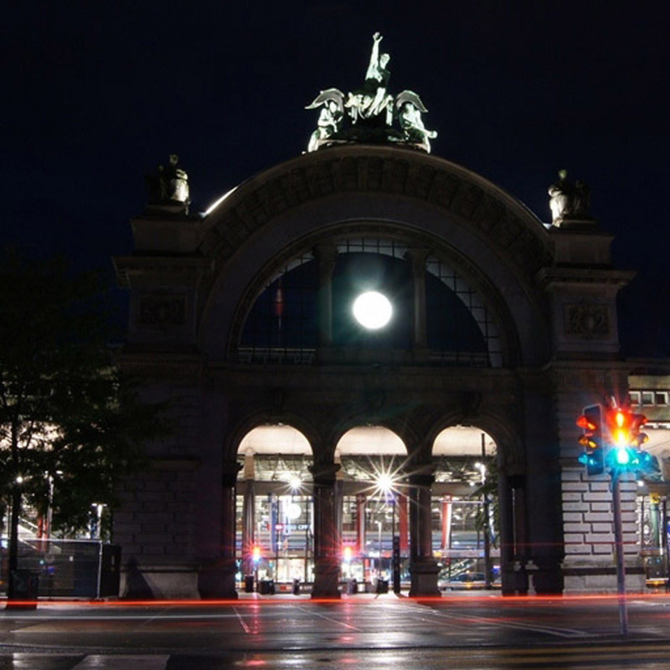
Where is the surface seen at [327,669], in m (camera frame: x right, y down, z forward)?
(-0.10, 4.85, 15.25)

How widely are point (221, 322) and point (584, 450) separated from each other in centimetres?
1673

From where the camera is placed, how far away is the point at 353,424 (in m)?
46.7

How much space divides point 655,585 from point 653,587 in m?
1.52

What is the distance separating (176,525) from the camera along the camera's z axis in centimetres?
4300

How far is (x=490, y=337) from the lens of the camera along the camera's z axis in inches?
1939

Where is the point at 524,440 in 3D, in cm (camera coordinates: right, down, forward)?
(844, 469, 4691)

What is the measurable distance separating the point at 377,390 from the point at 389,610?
48.1 ft

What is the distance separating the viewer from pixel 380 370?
152ft

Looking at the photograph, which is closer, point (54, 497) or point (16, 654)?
point (16, 654)

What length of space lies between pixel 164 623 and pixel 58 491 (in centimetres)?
1053

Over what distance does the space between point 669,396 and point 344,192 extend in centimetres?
1854

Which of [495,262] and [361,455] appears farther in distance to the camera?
[361,455]

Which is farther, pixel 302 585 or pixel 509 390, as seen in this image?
pixel 302 585

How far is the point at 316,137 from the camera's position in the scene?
165 feet

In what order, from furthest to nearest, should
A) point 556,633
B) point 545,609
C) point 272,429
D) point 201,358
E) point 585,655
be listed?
point 272,429
point 201,358
point 545,609
point 556,633
point 585,655

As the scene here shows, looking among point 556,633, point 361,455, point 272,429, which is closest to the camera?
point 556,633

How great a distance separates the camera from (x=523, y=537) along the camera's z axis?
151ft

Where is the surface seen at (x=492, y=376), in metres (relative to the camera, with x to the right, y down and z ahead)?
(7.06, 1.86, 47.16)

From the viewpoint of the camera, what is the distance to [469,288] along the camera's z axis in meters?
49.4

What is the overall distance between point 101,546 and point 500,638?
23.4m

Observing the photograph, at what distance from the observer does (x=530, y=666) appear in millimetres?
15250

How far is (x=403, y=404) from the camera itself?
46875mm
